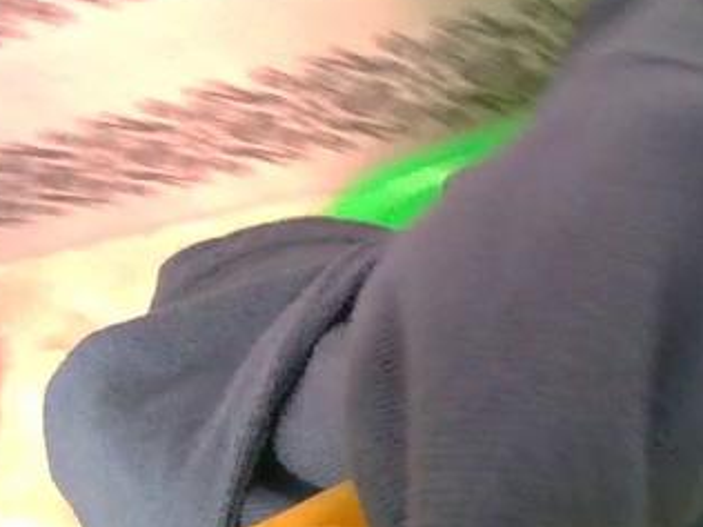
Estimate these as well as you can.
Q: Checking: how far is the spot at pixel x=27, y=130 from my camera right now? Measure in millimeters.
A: 426 mm
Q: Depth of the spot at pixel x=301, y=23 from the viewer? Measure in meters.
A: 0.347 m
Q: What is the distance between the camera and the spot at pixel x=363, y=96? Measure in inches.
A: 15.4 in
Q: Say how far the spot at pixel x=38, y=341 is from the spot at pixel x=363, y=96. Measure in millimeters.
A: 261 mm
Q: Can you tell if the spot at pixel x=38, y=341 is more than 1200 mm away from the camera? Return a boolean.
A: False
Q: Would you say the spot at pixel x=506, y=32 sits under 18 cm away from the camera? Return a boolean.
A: False
